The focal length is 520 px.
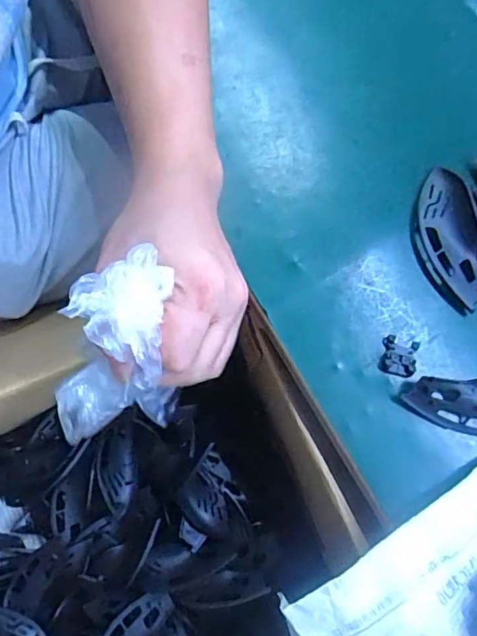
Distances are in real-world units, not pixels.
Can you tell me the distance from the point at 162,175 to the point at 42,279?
0.578ft

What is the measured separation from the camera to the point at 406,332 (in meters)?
0.35

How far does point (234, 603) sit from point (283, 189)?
1.095ft

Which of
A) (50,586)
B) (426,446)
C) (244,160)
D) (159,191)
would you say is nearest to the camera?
(159,191)

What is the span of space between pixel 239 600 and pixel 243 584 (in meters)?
0.01

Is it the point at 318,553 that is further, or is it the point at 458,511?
the point at 318,553

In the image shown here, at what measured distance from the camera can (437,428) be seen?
1.113 feet

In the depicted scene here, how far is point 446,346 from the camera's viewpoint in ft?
1.14

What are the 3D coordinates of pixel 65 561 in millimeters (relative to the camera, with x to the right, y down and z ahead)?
(-145, 204, 421)

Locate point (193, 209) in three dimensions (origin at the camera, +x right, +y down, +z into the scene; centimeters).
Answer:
(-2.6, -6.2, 30.1)

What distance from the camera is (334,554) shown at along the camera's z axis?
425 mm

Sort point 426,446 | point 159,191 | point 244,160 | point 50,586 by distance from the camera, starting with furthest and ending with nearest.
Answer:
point 50,586
point 244,160
point 426,446
point 159,191

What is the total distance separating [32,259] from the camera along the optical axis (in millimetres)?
409

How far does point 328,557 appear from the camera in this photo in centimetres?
43.0

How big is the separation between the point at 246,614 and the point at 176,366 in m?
0.27

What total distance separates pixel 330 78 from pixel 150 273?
25.2 centimetres

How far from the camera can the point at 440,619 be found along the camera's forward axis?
301mm

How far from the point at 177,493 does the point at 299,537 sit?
0.11 metres

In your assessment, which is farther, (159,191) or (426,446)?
(426,446)

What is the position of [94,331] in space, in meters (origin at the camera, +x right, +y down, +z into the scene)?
(-0.072, 0.007, 0.256)

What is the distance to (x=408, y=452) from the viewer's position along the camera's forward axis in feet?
1.10

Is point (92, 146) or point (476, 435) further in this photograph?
point (92, 146)

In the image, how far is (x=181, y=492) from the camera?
1.407 ft
